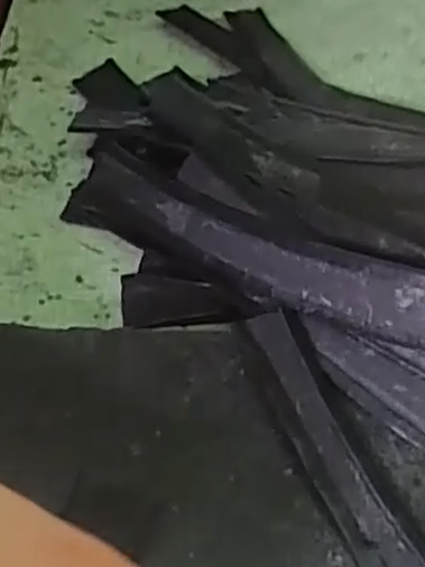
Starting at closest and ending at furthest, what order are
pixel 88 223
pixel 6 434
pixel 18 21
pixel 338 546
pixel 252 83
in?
pixel 338 546 < pixel 6 434 < pixel 88 223 < pixel 252 83 < pixel 18 21

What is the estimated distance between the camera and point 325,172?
0.955ft

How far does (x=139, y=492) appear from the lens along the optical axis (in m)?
0.221

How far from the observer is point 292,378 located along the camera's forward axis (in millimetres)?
234

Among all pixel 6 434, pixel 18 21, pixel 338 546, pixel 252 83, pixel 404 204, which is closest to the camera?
pixel 338 546

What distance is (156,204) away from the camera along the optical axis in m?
0.281

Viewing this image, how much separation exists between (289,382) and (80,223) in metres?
0.124

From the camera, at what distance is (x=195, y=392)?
0.239m

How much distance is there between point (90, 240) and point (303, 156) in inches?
3.66

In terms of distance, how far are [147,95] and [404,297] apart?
16.8 centimetres

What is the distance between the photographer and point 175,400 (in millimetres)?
237

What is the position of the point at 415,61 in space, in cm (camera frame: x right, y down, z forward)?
(10.0, -10.9, 36.7)

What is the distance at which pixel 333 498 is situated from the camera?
0.216 meters

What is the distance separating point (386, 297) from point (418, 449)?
0.160 ft

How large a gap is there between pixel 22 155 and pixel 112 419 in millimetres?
151

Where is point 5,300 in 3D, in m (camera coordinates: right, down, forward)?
(-0.081, 0.007, 0.291)

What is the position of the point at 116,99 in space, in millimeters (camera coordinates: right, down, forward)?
(-44, -83, 342)

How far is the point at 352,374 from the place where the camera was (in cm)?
23.8

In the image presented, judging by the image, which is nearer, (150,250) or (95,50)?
(150,250)

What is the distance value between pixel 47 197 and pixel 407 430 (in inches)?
7.12

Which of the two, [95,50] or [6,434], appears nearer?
[6,434]

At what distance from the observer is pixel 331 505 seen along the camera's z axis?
0.705ft

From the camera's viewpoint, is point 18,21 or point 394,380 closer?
point 394,380
